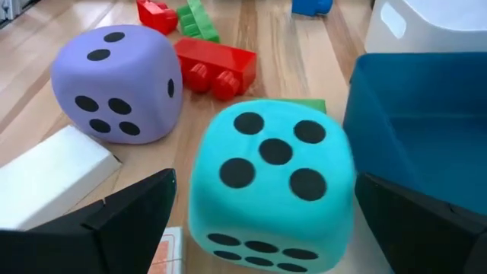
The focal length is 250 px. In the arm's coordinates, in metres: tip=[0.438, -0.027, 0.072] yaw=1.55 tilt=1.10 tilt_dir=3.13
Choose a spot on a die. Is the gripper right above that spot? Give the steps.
Die: pixel (271, 179)
Where the gripper would land: (268, 187)
Offset right in the picture: about 0.002 m
Offset up in the picture: about 0.004 m
Picture right, in the arm's axes = (cos(yaw), sin(yaw)) = (cos(1.55), sin(1.55)) = (0.021, 1.000)
Picture up, in the arm's axes = (-sin(yaw), cos(yaw)) = (-1.000, 0.021)
Move = offset right * picture right + offset up * picture up = 0.002 * (0.021, 1.000) + 0.004 * (-1.000, 0.021) = (-0.004, 0.002) m
Target = tip + move = (0.438, -0.027) + (-0.004, 0.002) = (0.434, -0.025) m
Length of the move = sqrt((-0.004)^2 + 0.002^2) = 0.004 m
Lined up (within 0.02 m)? 0.004 < 0.02, so yes
